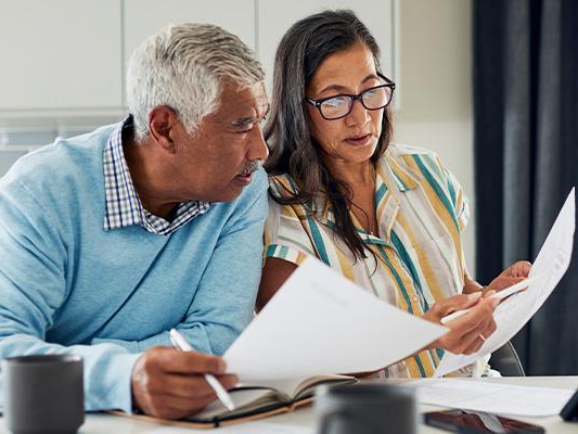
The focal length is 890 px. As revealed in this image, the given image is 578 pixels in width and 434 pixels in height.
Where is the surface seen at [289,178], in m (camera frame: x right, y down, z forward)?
(0.00, -0.08, 1.93)

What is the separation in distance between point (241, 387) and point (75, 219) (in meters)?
0.43

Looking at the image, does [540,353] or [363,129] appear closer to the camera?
[363,129]

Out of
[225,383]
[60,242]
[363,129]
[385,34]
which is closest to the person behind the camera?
[225,383]

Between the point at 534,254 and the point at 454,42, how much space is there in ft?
2.73

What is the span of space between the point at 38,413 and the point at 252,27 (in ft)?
6.98

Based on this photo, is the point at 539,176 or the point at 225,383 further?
the point at 539,176

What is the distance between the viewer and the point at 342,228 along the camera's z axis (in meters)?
1.88

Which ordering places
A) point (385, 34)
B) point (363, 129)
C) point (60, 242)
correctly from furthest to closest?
point (385, 34) → point (363, 129) → point (60, 242)

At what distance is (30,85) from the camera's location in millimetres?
3000

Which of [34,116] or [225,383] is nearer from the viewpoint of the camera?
[225,383]

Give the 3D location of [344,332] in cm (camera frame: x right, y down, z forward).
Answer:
(7, 14, 106)

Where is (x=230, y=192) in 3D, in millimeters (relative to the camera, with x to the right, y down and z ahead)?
(-103, -43, 1565)

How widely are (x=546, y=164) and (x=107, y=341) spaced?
1968mm

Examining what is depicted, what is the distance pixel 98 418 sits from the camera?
3.99ft

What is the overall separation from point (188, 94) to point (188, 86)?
0.05 ft

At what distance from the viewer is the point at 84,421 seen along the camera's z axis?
1.10m

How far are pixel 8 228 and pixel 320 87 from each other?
77cm

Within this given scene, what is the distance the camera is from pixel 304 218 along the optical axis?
6.17 ft

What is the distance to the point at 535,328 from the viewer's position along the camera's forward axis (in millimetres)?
3043

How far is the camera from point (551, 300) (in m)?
3.04

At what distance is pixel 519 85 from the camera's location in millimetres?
3059

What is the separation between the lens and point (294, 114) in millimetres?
1943
